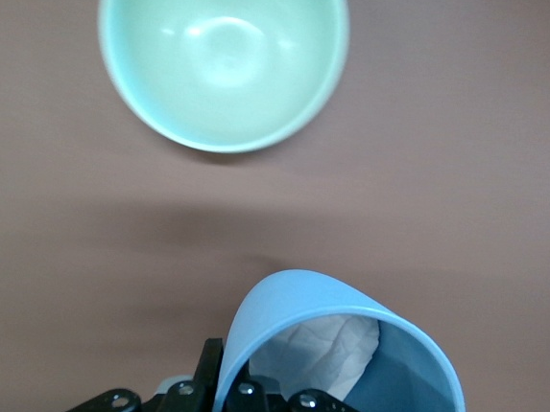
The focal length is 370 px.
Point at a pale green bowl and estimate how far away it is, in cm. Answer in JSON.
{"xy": [225, 68], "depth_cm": 25.0}
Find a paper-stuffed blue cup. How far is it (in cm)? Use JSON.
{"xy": [409, 391], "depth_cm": 14.5}
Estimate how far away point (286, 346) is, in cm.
17.4
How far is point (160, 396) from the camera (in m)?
0.12
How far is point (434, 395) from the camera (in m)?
0.13
